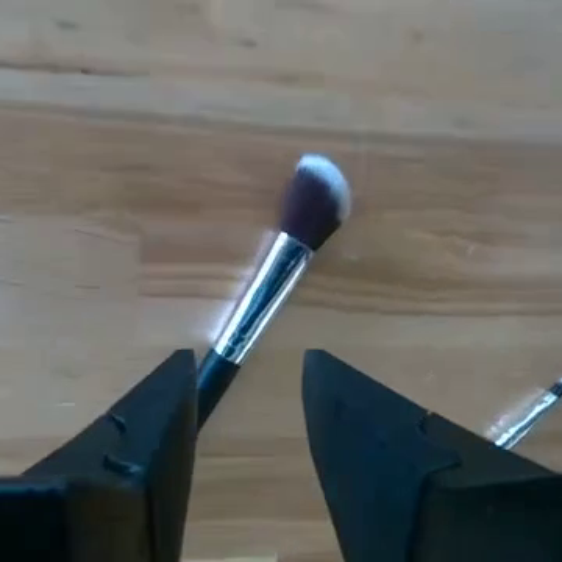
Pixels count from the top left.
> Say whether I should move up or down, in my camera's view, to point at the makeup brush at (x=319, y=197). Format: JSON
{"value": "up"}
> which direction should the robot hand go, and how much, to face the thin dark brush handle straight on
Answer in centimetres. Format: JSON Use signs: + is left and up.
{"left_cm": 0.9, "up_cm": -3.8}
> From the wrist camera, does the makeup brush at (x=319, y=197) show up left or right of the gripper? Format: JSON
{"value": "right"}
